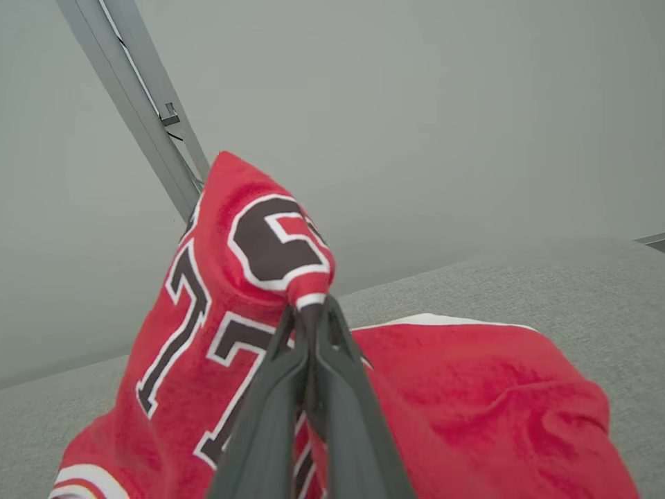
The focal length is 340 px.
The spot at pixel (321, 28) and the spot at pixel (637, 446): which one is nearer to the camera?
The spot at pixel (637, 446).
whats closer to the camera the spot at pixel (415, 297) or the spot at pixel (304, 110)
The spot at pixel (415, 297).
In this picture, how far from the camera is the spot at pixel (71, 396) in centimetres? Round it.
27 centimetres.
